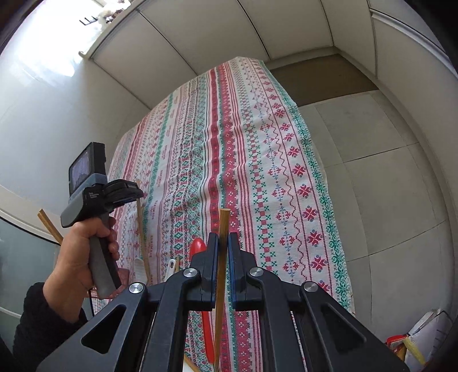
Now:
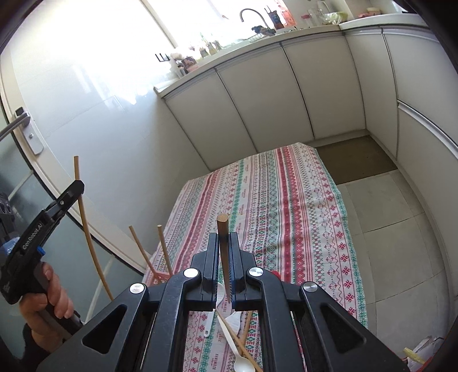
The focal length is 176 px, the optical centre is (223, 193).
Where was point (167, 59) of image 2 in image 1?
[95, 20]
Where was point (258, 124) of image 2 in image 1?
[198, 53]
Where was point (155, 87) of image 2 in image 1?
[80, 51]
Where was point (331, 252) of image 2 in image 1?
[285, 204]
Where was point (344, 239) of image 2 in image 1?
[309, 177]
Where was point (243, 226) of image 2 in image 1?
[165, 174]
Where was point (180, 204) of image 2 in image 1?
[114, 163]
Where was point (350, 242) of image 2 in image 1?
[319, 184]
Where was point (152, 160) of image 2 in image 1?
[84, 126]
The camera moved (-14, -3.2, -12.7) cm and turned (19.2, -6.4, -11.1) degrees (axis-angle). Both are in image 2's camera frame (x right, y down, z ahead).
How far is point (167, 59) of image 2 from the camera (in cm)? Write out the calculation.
Match in image 1: (95, 20)
Lens distortion: too large to triangulate
Estimated depth ≈ 110.5 cm
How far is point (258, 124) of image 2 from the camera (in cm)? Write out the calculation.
Match in image 1: (198, 53)
Lens distortion: too large to triangulate
Estimated depth ≈ 101.7 cm
